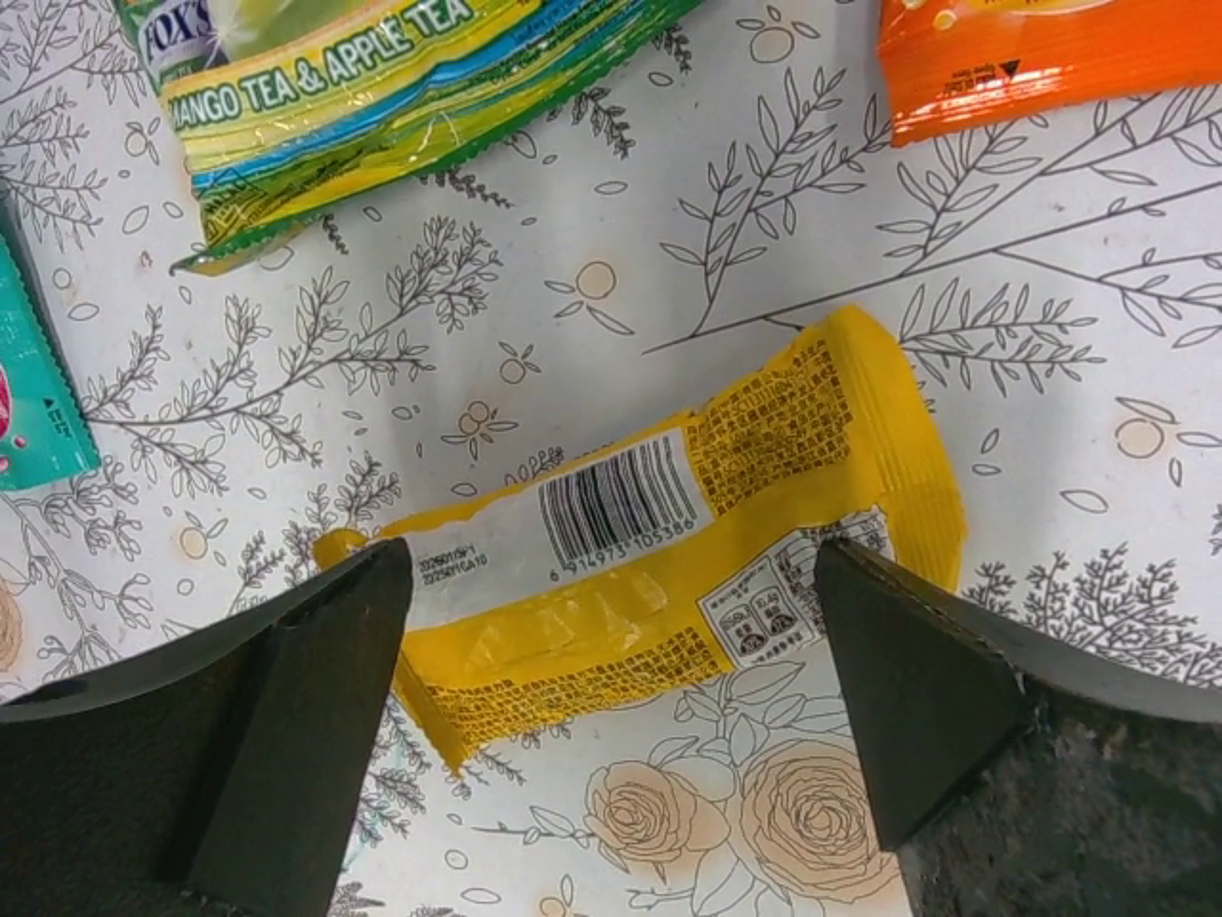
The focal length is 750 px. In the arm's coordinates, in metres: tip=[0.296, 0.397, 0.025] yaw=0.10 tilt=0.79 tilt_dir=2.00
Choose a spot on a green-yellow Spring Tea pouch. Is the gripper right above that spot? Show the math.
Green-yellow Spring Tea pouch: pixel (302, 104)
Where the gripper would land: (614, 560)
Gap right in the picture ≈ -0.054 m
Gap up in the picture ≈ 0.088 m
Picture right, in the arm's axes = (cos(yaw), sin(yaw)) = (cos(0.10), sin(0.10)) = (0.995, 0.100)
Picture up, in the arm's axes = (-sin(yaw), cos(yaw)) = (-0.100, 0.995)
Move = gap right × picture right + gap up × picture up = -0.054 × (0.995, 0.100) + 0.088 × (-0.100, 0.995) = (-0.063, 0.082) m
Goal = tip + move = (0.296, 0.397) + (-0.063, 0.082) = (0.233, 0.479) m
Distance to move = √((-0.063)² + 0.082²) = 0.103 m
Lined up (within 0.02 m)? 0.103 ≥ 0.02, so no
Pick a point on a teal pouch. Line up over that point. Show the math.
Teal pouch: pixel (44, 434)
Where the gripper would land: (614, 560)
Gap right in the picture ≈ -0.167 m
Gap up in the picture ≈ 0.022 m
Picture right, in the arm's axes = (cos(yaw), sin(yaw)) = (cos(0.10), sin(0.10)) = (0.995, 0.100)
Picture up, in the arm's axes = (-sin(yaw), cos(yaw)) = (-0.100, 0.995)
Move = gap right × picture right + gap up × picture up = -0.167 × (0.995, 0.100) + 0.022 × (-0.100, 0.995) = (-0.168, 0.005) m
Goal = tip + move = (0.296, 0.397) + (-0.168, 0.005) = (0.128, 0.402) m
Distance to move = √((-0.168)² + 0.005²) = 0.168 m
Lined up already (within 0.02 m)? 0.168 ≥ 0.02, so no
